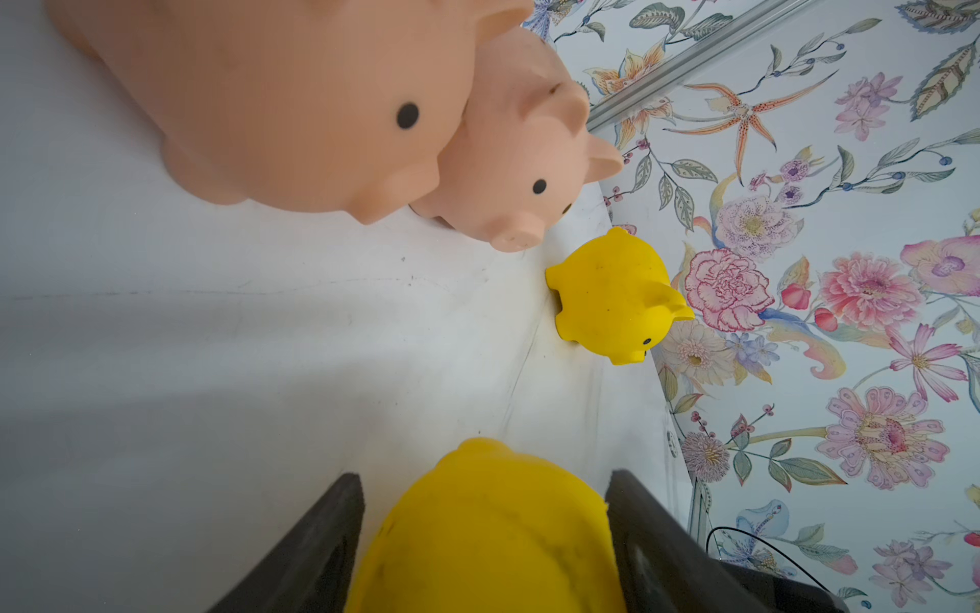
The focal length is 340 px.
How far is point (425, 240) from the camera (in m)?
0.208
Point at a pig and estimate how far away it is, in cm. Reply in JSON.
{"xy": [304, 100], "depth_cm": 7.9}
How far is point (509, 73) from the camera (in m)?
0.161
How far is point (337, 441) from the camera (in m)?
0.133
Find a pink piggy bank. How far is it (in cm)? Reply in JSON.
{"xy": [522, 154], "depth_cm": 16.3}
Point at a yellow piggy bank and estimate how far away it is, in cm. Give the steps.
Position in the image: (620, 301)
Opposite edges: (561, 337), (666, 268)
Size in pixels = √((666 - 561)² + (337 - 268)²) = 126 px
Physical size ≈ 10.9 cm
Depth = focal length × physical size / size in pixels = 340 × 10.9 / 126 = 29.4 cm
